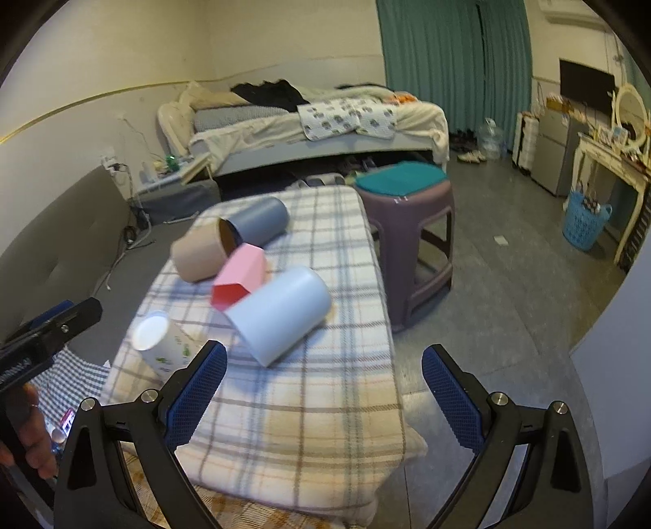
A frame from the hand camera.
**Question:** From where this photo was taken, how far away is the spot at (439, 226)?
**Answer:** I'd estimate 971 mm.

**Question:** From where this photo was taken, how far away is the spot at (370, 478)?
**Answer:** I'd estimate 152 mm.

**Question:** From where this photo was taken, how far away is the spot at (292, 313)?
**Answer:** I'd estimate 238 mm.

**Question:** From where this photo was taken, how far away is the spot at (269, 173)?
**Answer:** I'd estimate 2017 mm.

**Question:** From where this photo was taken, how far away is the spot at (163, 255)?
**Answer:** I'd estimate 848 mm.

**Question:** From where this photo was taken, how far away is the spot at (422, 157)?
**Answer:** I'd estimate 1882 mm.

